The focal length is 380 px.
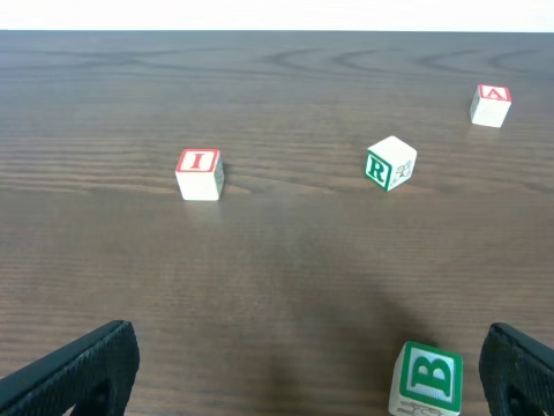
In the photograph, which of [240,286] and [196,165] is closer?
[240,286]

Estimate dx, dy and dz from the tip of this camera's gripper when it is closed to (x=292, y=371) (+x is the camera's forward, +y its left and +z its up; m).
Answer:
(0.122, -0.003, -0.061)

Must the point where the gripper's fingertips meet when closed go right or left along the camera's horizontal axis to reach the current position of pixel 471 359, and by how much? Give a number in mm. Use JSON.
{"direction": "right", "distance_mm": 110}

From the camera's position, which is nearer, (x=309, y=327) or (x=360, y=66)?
(x=309, y=327)

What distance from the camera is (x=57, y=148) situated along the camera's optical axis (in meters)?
0.378

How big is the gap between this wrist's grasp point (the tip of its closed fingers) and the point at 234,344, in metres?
0.148

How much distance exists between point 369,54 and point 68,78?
15.11 inches

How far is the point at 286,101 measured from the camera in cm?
42.3

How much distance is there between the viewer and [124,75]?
477 mm

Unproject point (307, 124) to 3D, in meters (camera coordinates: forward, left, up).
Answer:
(0.389, -0.032, 0.087)

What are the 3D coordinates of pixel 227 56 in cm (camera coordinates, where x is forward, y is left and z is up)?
(50.8, 6.5, 20.3)

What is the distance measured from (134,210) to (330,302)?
0.578 ft

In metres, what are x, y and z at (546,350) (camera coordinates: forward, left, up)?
(0.072, -0.056, -0.029)

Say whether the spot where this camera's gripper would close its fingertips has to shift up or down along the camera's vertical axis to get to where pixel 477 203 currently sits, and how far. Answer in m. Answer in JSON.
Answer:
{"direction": "up", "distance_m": 0.037}

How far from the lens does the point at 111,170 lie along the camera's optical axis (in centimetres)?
35.1

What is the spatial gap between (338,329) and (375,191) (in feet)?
0.430

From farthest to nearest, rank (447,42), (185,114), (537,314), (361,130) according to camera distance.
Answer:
1. (447,42)
2. (185,114)
3. (361,130)
4. (537,314)

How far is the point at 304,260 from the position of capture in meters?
0.271

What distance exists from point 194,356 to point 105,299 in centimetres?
7.7

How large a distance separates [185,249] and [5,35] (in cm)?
52.5

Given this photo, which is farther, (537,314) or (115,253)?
(115,253)

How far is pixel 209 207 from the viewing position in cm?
31.2

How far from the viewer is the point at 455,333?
8.90 inches

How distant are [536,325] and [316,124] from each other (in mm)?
261

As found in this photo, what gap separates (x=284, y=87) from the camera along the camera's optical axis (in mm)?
444

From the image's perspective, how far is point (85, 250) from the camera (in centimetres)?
28.8

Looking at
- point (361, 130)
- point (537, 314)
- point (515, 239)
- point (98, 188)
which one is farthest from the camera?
point (361, 130)
